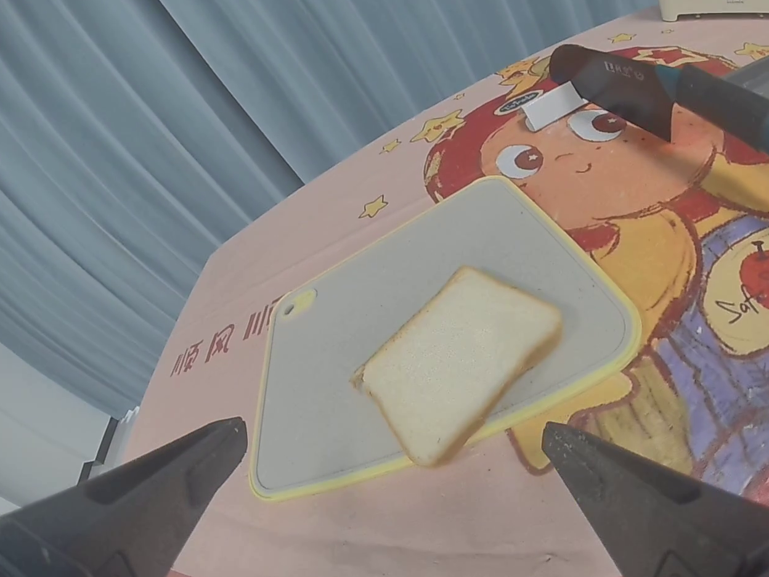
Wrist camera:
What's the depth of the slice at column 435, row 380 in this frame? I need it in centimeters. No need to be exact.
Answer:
Approximately 17 centimeters.
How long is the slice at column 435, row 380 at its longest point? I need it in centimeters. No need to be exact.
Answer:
10 centimeters or so.
